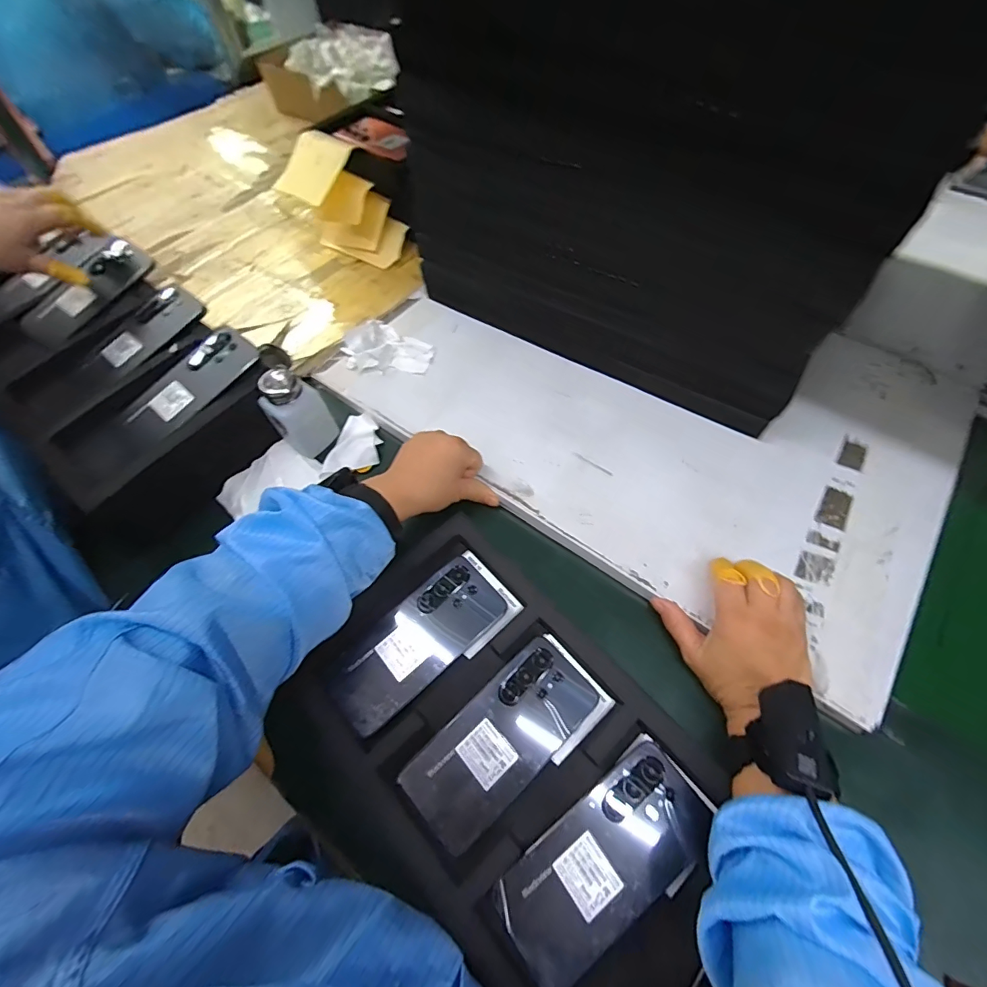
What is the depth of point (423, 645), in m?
0.419
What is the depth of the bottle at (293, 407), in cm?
51.1
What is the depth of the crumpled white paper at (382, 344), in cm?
60.1
